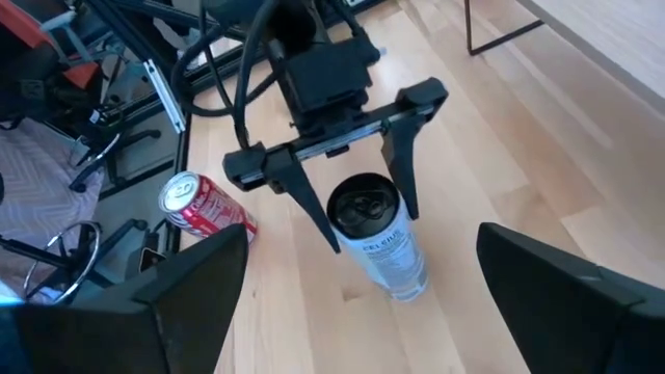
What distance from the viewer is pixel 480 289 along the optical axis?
32.7cm

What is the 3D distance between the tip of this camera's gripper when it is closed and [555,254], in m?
0.052

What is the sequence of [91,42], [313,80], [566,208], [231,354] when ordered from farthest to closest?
[91,42]
[231,354]
[566,208]
[313,80]

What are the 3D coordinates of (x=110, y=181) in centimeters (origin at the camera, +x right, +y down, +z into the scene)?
(-145.8, -4.4, 221.6)

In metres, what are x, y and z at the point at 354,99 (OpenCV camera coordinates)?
(0.016, -0.065, 0.249)

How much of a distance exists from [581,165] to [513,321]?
34.5 centimetres

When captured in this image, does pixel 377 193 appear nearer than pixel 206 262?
No

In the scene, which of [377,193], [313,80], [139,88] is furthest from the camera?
[139,88]

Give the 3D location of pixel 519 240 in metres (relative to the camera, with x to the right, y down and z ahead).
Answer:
(0.051, 0.014, 0.093)

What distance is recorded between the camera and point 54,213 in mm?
2000

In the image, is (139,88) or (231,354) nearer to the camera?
(231,354)

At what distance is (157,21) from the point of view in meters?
0.672

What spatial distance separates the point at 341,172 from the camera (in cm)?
47.1

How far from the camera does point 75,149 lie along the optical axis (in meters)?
2.298

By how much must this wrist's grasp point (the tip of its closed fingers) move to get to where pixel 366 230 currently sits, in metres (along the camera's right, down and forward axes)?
(0.013, 0.011, 0.130)

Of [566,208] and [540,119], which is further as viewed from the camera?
[540,119]

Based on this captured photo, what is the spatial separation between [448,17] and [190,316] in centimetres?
62.8

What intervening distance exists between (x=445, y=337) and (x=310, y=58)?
27.2 cm

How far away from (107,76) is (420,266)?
334.2cm

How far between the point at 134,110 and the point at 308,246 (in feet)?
1.976

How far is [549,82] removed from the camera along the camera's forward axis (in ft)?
1.391

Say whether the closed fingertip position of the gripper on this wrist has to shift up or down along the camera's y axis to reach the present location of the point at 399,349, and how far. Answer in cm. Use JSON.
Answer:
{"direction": "down", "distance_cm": 13.7}

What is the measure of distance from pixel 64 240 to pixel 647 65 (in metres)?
2.297

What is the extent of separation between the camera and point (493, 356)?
29.6 cm

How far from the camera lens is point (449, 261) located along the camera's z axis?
35.3 cm

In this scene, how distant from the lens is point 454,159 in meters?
0.415

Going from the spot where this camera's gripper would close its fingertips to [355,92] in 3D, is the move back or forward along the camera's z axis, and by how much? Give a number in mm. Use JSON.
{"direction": "forward", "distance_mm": 126}
